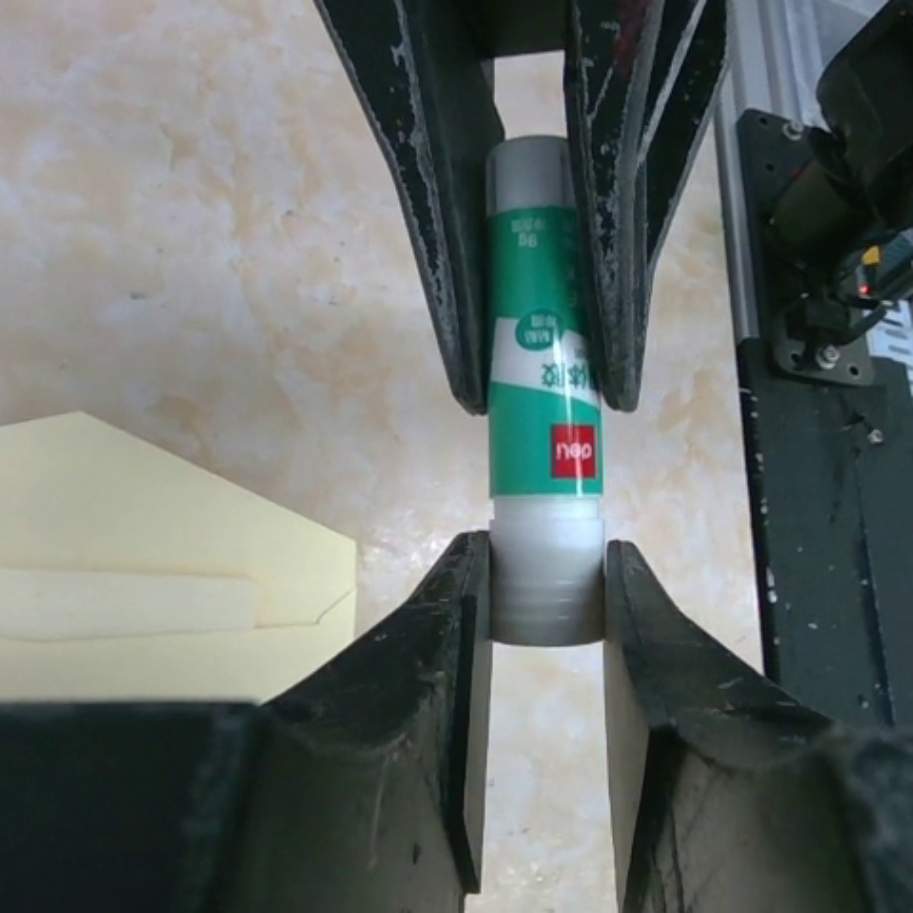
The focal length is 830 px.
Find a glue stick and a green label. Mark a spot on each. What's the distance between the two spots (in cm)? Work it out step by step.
Glue stick: pixel (546, 531), depth ≈ 13.2 cm
Green label: pixel (546, 461), depth ≈ 13.2 cm
Difference across the image ≈ 1.1 cm
Depth difference = 13.2 − 13.2 = 0.0 cm
Distance = √(difference across the image² + depth difference²) = √(1.1² + 0.0²) = 1.1 cm
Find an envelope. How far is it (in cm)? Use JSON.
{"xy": [25, 562], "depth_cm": 29.8}
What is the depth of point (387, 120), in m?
0.122
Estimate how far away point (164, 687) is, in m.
0.299
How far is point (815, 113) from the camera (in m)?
0.574
